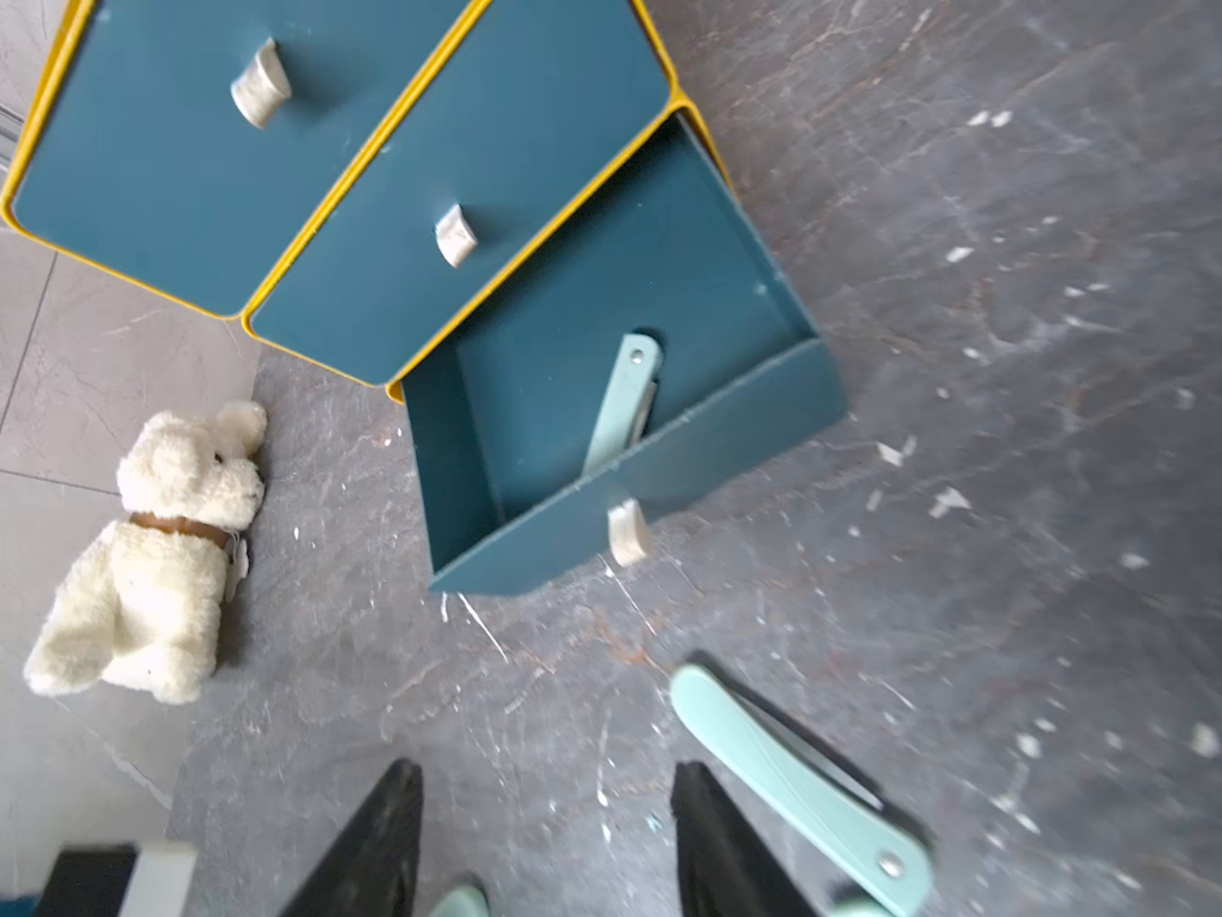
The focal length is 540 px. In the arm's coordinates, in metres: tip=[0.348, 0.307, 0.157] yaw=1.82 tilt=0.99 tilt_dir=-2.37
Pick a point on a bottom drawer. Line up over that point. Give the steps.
Bottom drawer: at (657, 263)
Going straight down, the gripper lands at: (784, 735)
Offset right in the image ≈ -0.032 m
Offset up in the image ≈ 0.211 m
Image right, in the arm's axes = (cos(yaw), sin(yaw)) = (cos(1.82), sin(1.82)) = (-0.247, 0.969)
Image up, in the arm's axes = (-sin(yaw), cos(yaw)) = (-0.969, -0.247)
Move = offset right × image right + offset up × image up = -0.032 × (-0.247, 0.969) + 0.211 × (-0.969, -0.247) = (-0.197, -0.083) m
Goal = tip + move = (0.348, 0.307) + (-0.197, -0.083) = (0.151, 0.224) m
Length of the move = √((-0.197)² + (-0.083)²) = 0.214 m
Lined up before moving (within 0.02 m)? 0.214 ≥ 0.02, so no
